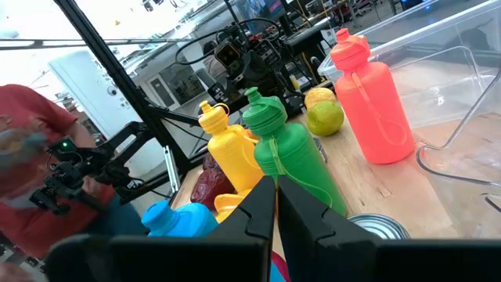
Suppose the lens is sharp at the distance of the blue bottle at (189, 222). Is the cap at (264, 117) blurry from being in front of the focus or behind the focus? -> behind the focus
Wedging a spacer between the blue bottle at (189, 222) and the labelled can at (380, 224), should it be placed just left or right of the labelled can at (380, 224) in the image? -> left
Would it be a mistake to say the blue bottle at (189, 222) is farther from the camera than the cap at (264, 117)? -> yes
To nest the labelled can at (380, 224) onto the cap at (264, 117), which horizontal direction must the labelled can at (380, 224) move as the camera sees it: right or left? -> left
Could a small rightward step, from the camera's view, help line the gripper up with the blue bottle at (189, 222)? -> no
